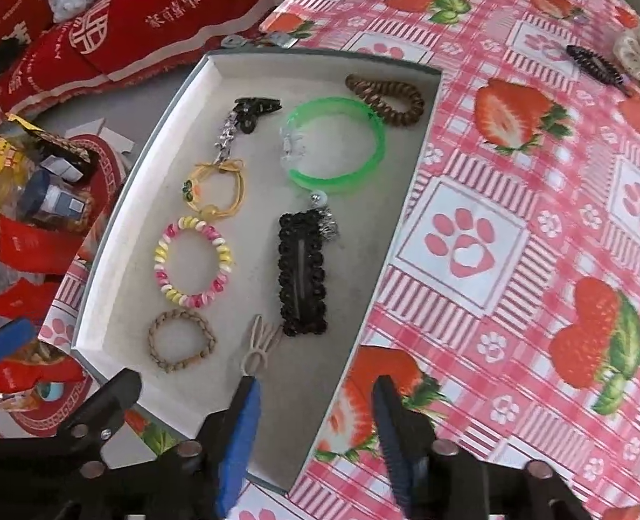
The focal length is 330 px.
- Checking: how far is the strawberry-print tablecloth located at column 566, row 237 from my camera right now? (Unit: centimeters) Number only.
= 18.3
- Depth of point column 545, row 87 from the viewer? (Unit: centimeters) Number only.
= 21.2
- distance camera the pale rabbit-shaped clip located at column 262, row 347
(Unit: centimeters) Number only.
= 20.7
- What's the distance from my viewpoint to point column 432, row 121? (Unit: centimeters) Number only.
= 18.6
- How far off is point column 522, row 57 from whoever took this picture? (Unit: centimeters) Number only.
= 22.4
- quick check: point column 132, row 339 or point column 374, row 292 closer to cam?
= point column 374, row 292
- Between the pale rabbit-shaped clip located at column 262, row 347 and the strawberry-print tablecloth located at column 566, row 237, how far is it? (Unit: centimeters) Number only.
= 22.3
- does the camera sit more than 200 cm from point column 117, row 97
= No.
